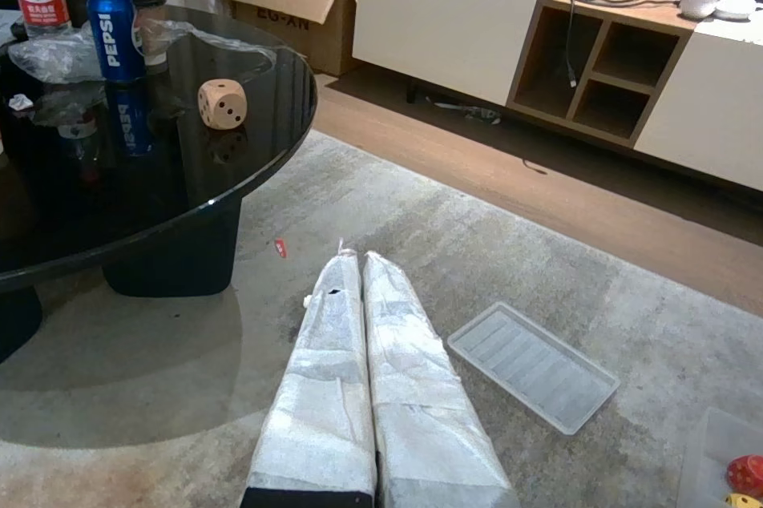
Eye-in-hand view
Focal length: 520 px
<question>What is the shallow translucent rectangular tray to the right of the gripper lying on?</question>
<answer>The grey rug</answer>
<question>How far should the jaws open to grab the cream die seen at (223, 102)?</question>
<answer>62 mm</answer>
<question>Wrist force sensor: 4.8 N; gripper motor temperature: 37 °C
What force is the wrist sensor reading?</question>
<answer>The wrist force sensor reads 4.8 N.</answer>
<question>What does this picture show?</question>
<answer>A gripper with two whitish wrapped fingers points over a grey rug, with a glossy black table holding a can and a die on the left, a low cabinet at the back, and a shallow clear tray on the rug.</answer>
